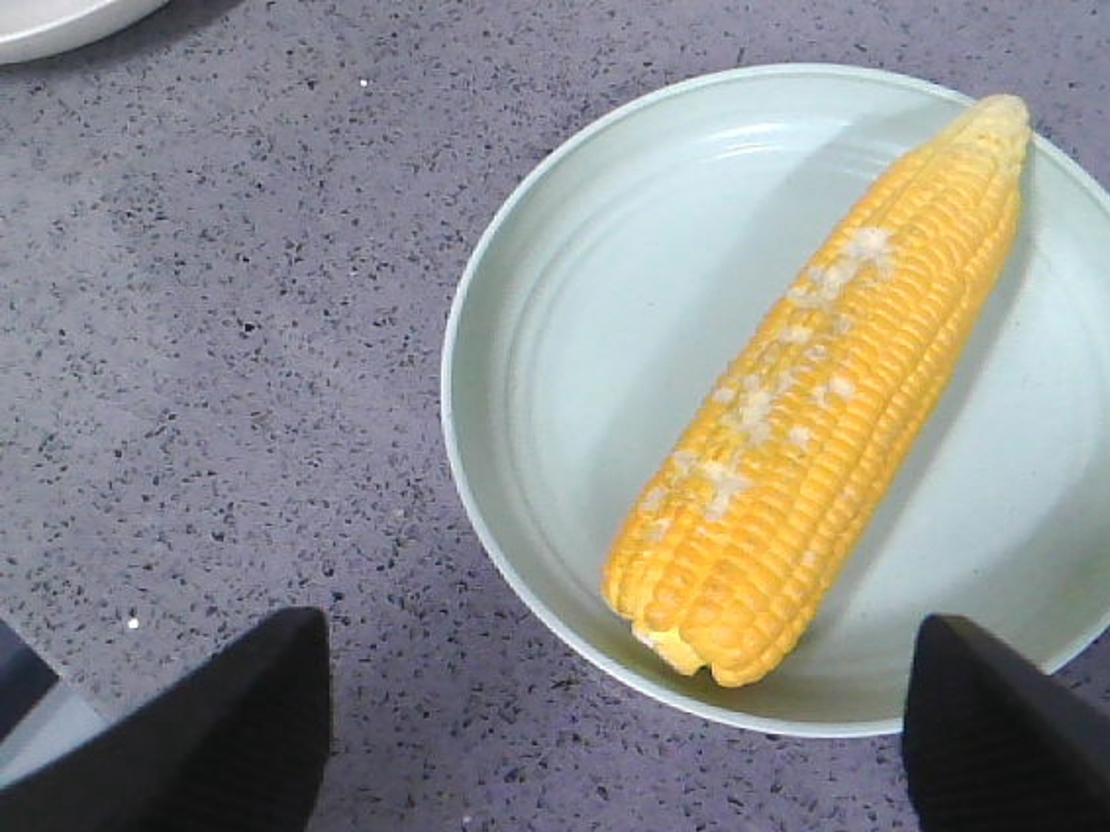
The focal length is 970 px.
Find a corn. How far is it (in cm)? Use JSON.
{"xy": [734, 540], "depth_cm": 22.0}
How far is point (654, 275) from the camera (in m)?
0.287
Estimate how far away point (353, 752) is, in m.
0.249
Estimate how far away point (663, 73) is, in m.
0.325
